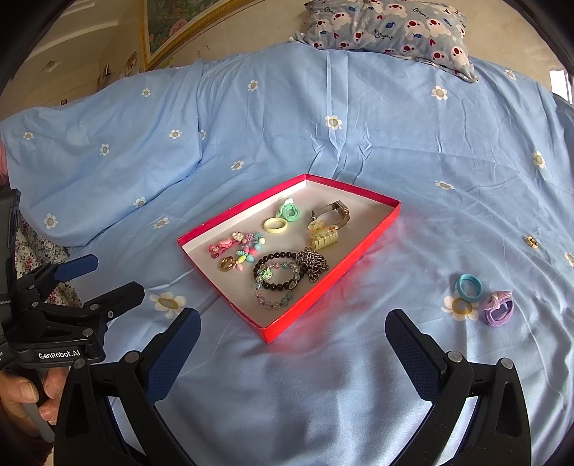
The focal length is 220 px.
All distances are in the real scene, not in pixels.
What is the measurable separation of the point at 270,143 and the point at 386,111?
35.1 centimetres

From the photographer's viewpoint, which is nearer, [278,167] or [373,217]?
[373,217]

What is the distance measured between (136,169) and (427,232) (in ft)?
2.744

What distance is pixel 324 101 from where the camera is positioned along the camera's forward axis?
0.510 metres

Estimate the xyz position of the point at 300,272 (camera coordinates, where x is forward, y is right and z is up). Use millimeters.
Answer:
(251, 9, -31)

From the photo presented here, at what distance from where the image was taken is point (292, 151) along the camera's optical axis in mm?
579

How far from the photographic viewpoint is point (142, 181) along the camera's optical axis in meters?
0.591

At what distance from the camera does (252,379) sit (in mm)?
154

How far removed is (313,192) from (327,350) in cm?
31.6

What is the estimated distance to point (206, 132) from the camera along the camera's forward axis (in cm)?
75.1

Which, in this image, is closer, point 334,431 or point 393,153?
point 334,431

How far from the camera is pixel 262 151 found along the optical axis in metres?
0.630

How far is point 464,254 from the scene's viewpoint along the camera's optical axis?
0.733 ft

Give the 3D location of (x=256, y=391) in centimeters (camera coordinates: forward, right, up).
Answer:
(14.3, -2.8, -11.4)

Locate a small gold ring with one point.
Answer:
(531,242)

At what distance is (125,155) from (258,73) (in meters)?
0.544

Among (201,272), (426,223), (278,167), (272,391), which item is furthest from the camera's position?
(278,167)

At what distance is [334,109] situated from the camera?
509 millimetres
